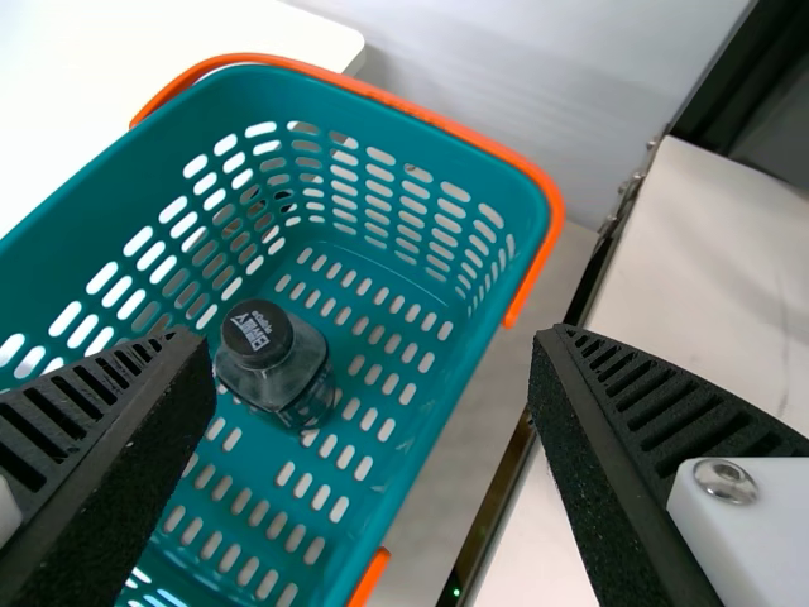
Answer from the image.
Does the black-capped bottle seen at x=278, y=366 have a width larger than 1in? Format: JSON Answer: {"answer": true}
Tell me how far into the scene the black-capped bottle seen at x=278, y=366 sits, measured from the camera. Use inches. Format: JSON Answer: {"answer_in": 12.0}
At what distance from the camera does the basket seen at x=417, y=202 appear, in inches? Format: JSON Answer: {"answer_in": 16.3}
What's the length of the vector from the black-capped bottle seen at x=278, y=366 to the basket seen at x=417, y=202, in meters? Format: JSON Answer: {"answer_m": 0.185}
